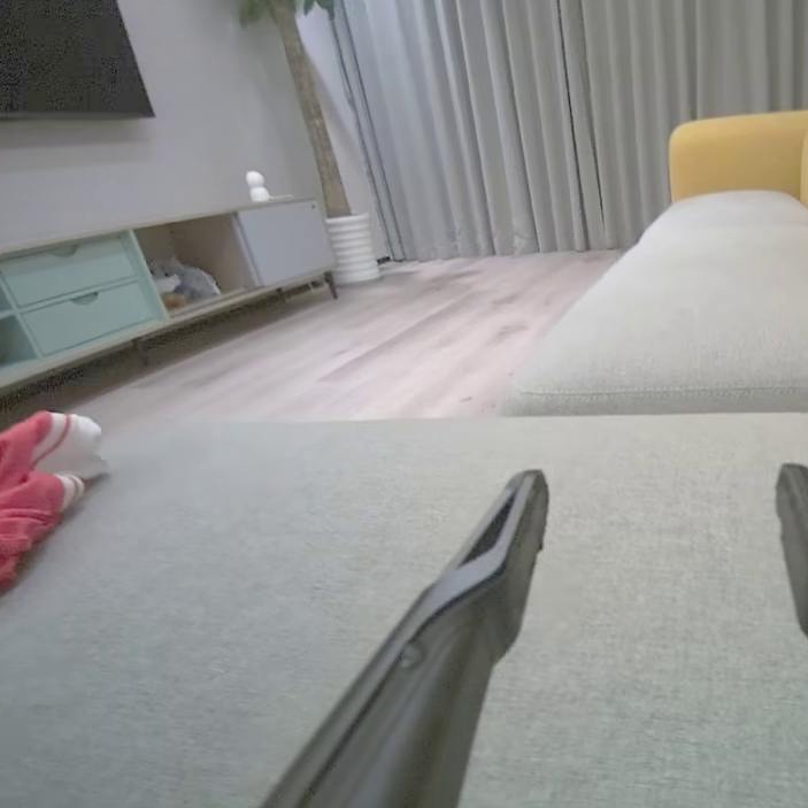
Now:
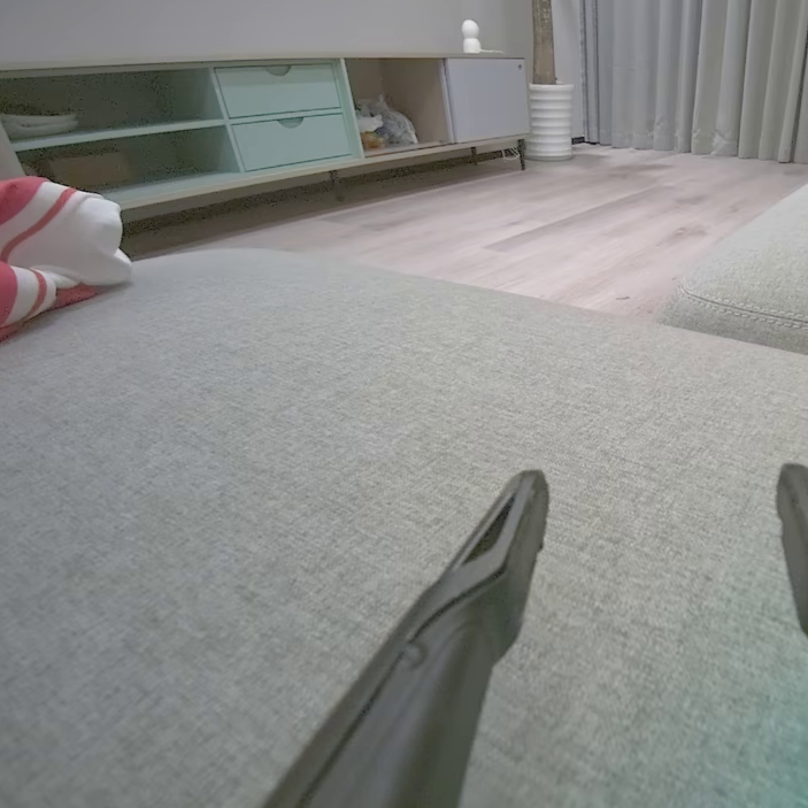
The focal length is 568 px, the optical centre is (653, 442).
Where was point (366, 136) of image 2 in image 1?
[166, 297]
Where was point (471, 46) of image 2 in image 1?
[259, 195]
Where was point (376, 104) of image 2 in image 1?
[170, 264]
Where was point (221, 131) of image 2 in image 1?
[10, 322]
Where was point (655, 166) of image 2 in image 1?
[465, 273]
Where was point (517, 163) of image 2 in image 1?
[328, 293]
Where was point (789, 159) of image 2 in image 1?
[585, 247]
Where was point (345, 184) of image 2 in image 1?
[148, 346]
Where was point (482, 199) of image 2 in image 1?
[302, 334]
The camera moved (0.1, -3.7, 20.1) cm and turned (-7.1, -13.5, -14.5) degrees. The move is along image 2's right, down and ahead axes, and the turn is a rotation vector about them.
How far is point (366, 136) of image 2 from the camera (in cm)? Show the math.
Match in image 1: (166, 297)
Lens distortion: too large to triangulate
Depth by eye ~ 219.7 cm
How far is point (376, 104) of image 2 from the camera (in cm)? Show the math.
Match in image 1: (170, 264)
Lens distortion: too large to triangulate
Depth by eye ~ 228.5 cm
